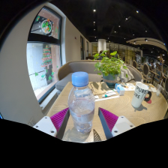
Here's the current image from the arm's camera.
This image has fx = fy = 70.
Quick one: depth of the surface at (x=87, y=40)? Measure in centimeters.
around 486.5 cm
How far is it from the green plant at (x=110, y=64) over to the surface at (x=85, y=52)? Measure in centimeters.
around 465.4 cm
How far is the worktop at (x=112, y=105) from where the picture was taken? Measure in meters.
around 0.329 m
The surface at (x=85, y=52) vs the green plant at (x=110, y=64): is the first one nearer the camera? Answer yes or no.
no
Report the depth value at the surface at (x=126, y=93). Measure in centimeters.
around 42.3 cm
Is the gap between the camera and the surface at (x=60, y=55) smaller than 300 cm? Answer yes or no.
yes
